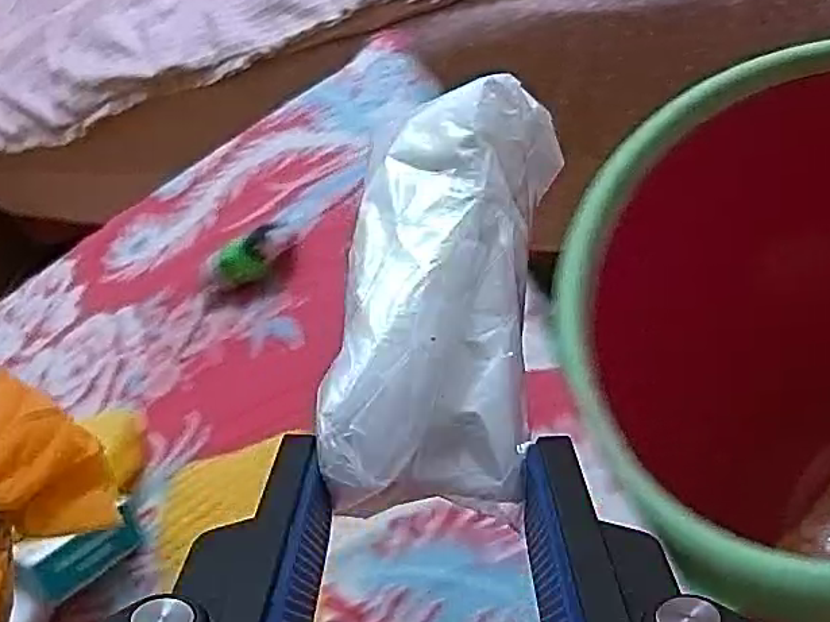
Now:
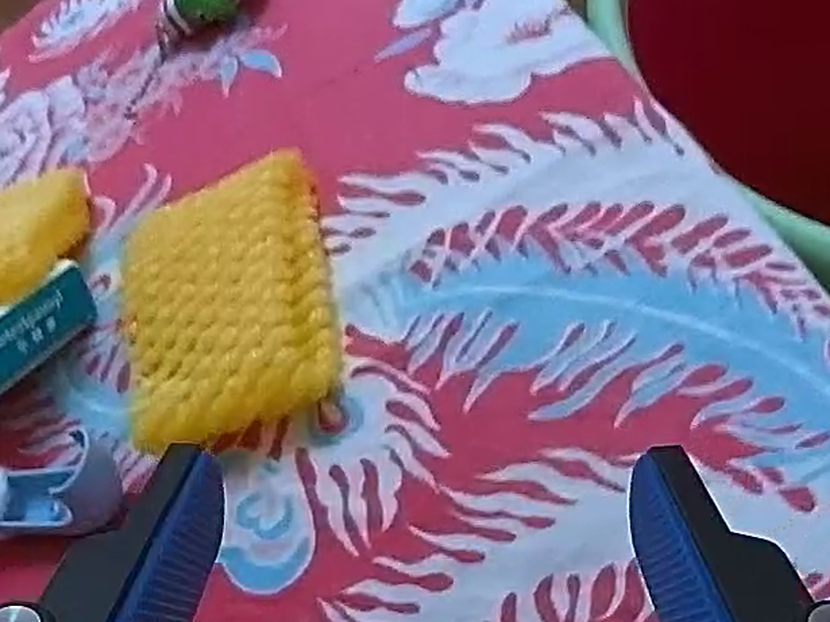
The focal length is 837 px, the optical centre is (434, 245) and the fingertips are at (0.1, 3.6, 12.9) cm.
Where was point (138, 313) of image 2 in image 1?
[173, 554]
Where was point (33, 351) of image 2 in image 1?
[91, 569]
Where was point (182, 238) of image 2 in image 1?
[212, 496]
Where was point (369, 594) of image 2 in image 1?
out of view
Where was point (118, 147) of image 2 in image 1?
[169, 388]
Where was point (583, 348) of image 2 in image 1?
out of view
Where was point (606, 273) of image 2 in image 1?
[514, 569]
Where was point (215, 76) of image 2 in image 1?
[248, 336]
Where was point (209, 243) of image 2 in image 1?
[228, 507]
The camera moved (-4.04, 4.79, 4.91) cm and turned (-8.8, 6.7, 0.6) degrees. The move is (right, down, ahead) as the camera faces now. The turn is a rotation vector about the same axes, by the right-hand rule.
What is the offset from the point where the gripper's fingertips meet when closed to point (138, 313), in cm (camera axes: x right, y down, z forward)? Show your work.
Match in image 1: (173, 554)
Lens distortion: too large to triangulate
Depth by eye ≈ 21.4 cm
Right of the camera ≈ -7.9 cm
Down from the camera ≈ 1.8 cm
From the fingertips = (right, down, depth) − fingertips = (-7.9, 1.8, 21.4) − (0.1, 3.6, 12.9) = (-8.0, -1.8, 8.5) cm
Between the fingers? no
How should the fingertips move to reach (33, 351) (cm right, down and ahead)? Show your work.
Match in image 1: (91, 569)
Lens distortion: too large to triangulate
Depth by eye ≈ 22.2 cm
Right of the camera ≈ -11.7 cm
Down from the camera ≈ 3.1 cm
From the fingertips = (right, down, depth) − fingertips = (-11.7, 3.1, 22.2) − (0.1, 3.6, 12.9) = (-11.8, -0.5, 9.3) cm
Between the fingers? no
